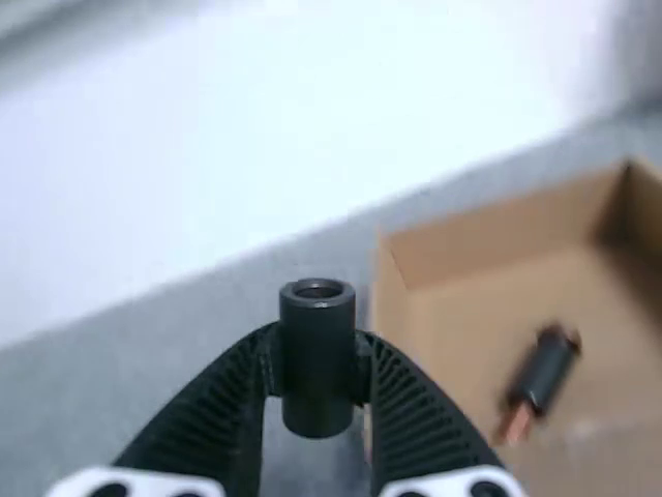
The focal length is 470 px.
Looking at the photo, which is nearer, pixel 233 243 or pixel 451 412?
pixel 451 412

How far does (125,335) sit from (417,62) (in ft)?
1.087

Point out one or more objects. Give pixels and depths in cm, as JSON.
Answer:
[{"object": "held sleeve", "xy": [318, 300], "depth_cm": 11.2}]

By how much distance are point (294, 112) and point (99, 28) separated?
0.521 ft

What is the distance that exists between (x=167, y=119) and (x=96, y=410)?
9.17 inches

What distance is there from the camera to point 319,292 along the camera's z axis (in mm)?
125

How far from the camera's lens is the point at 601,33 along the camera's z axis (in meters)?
0.382

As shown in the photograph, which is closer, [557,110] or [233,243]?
[557,110]

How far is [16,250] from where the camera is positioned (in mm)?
449

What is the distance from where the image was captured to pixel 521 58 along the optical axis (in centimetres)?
39.0

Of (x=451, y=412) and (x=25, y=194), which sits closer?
(x=451, y=412)

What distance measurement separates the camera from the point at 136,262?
0.463 meters

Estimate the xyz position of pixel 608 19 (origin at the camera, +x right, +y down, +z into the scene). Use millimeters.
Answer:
(215, -186, 377)

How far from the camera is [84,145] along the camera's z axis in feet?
1.320

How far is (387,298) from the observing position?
9.51 inches

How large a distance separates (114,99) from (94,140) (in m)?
0.041

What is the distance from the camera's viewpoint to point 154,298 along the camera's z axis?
42.6 centimetres

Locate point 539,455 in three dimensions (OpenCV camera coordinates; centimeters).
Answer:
(6.5, 6.8, 15.4)
